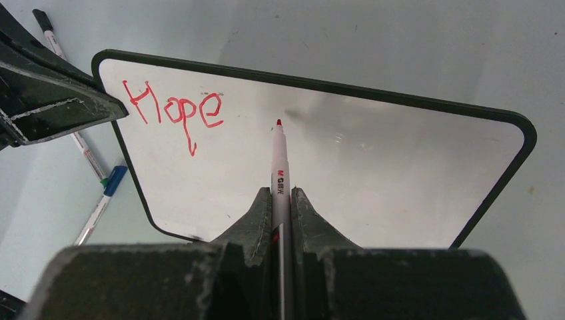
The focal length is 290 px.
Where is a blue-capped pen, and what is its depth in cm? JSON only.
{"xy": [108, 189], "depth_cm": 36.3}
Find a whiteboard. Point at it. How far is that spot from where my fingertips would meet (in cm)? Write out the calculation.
Where the fingertips would meet: at (283, 194), depth ~ 14.9 cm
Whiteboard: at (405, 161), depth ~ 19.7 cm
Ahead = object depth - fingertip depth = 19.7 - 14.9 = 4.8 cm
Right of the fingertips ~ 8.3 cm
Down from the fingertips ~ -1.7 cm
Total distance = sqrt(ahead**2 + right**2 + down**2) = sqrt(4.8**2 + 8.3**2 + (-1.7)**2) = 9.7 cm
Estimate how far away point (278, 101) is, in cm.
19.2
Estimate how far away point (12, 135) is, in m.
0.22
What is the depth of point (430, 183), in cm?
20.2
